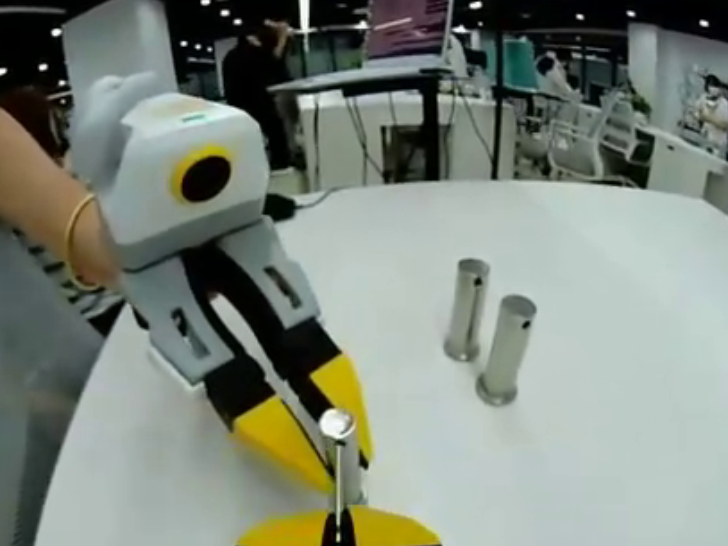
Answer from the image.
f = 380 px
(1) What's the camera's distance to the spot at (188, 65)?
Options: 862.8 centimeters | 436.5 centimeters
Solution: 436.5 centimeters
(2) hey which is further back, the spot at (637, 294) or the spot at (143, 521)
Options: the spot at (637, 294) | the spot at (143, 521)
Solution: the spot at (637, 294)
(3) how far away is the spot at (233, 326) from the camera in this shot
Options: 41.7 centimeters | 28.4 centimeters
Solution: 28.4 centimeters
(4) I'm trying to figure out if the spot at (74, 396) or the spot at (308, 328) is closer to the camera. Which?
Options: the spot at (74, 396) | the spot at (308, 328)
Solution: the spot at (308, 328)
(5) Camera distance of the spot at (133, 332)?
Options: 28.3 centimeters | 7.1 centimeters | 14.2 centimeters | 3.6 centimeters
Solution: 28.3 centimeters
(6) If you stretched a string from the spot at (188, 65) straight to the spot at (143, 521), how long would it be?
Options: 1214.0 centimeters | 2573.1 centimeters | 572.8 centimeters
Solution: 572.8 centimeters
